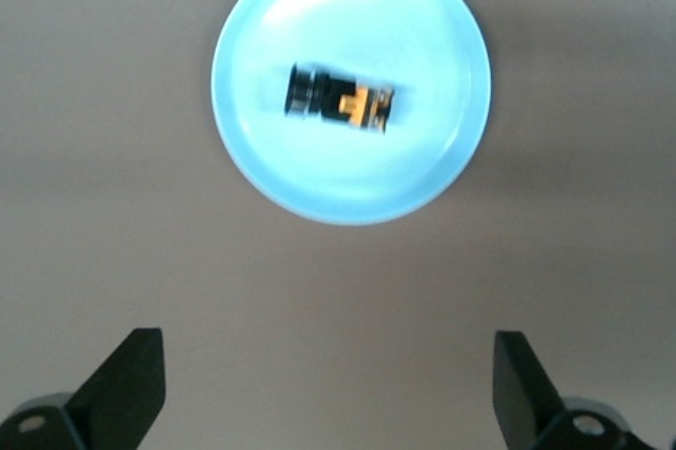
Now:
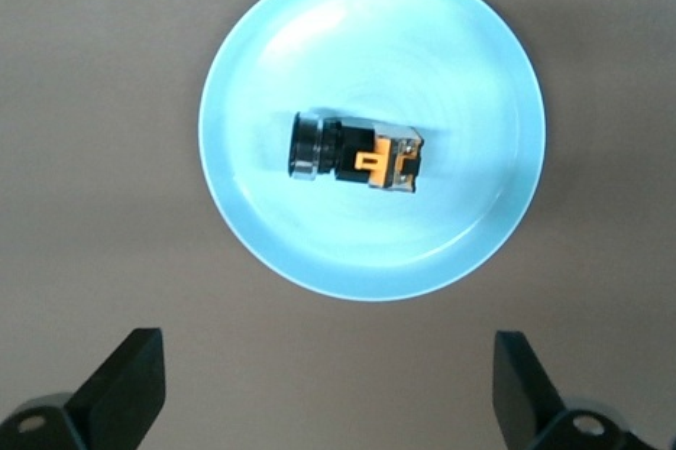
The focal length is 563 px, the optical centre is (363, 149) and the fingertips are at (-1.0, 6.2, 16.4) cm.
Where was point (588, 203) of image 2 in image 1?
[522, 154]
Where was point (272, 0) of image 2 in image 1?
out of view
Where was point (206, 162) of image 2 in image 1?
[215, 102]
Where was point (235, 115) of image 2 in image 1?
[241, 65]
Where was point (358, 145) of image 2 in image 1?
[342, 92]
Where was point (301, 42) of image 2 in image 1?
[300, 8]
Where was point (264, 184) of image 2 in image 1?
[262, 123]
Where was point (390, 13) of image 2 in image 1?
out of view
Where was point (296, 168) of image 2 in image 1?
[290, 109]
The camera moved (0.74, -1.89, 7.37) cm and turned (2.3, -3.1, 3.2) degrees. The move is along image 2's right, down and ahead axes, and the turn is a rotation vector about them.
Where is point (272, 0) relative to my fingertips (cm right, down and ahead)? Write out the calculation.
Same point in image 1: out of view, so can't triangulate
Estimated depth ~ 29.0 cm
Right of the camera = (x - centre x) * depth / focal length = (272 - 363) * 29.0 / 563 = -4.7 cm
Down from the camera = (y - centre y) * depth / focal length = (0 - 149) * 29.0 / 563 = -7.7 cm
From the fingertips = (right, down, depth) - fingertips = (-4.7, -7.7, 29.0) - (-1.0, 6.2, 16.4) = (-3.7, -13.9, 12.6) cm
Between the fingers? no
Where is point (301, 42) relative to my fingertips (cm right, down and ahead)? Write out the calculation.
Same point in image 1: (300, 8)
Lens distortion: small
Corrected for the turn = (300, 8) rotated by (-2.3, 3.1, -3.2) degrees = (324, 35)
Shift in x = 324 - 301 = 23 px
Pixels from centre = 324 - 363 = -39 px
Depth = (focal length * move right - pixels from centre * move ahead) / shift = (563 * 0.74 - (-39) * 7.37) / 23 = (416.62 - (-287.43)) / 23 = 704.05 / 23 = 30.6 cm
Right of the camera = (x - centre x) * depth / focal length = (301 - 363) * 30.6 / 563 = -3.4 cm
Down from the camera = (y - centre y) * depth / focal length = (42 - 149) * 30.6 / 563 = -5.8 cm
From the fingertips = (right, down, depth) - fingertips = (-3.4, -5.8, 30.6) - (-1.0, 6.2, 16.4) = (-2.4, -12.0, 14.2) cm
Between the fingers? no
